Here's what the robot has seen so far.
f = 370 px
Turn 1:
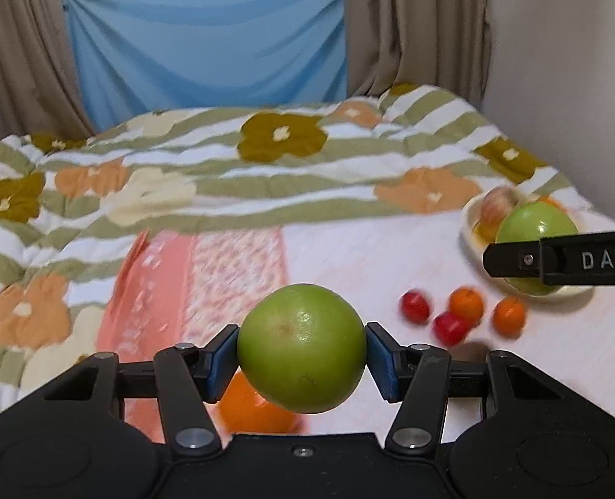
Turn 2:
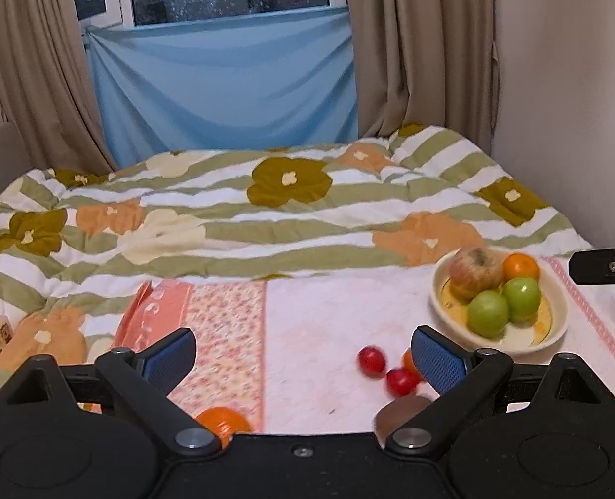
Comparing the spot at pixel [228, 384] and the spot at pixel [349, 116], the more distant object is the spot at pixel [349, 116].
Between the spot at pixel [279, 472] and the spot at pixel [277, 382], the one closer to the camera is the spot at pixel [279, 472].
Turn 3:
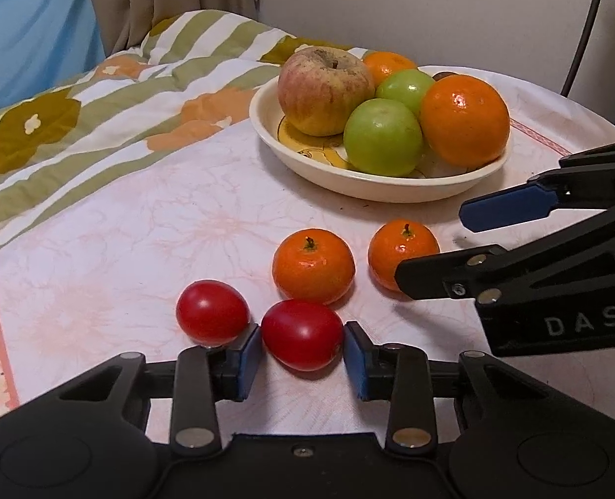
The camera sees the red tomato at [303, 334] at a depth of 15 cm.
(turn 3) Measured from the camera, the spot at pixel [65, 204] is 50 cm away.
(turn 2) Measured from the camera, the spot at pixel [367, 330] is 44 cm away.
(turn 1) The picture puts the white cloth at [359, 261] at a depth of 42 cm.
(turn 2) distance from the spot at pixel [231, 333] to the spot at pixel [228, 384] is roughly 8 cm
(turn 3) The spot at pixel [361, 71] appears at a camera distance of 24 cm.
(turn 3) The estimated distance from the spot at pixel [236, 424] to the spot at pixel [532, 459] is 12 cm.
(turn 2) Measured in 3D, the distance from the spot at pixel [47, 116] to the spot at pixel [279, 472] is 171 cm.
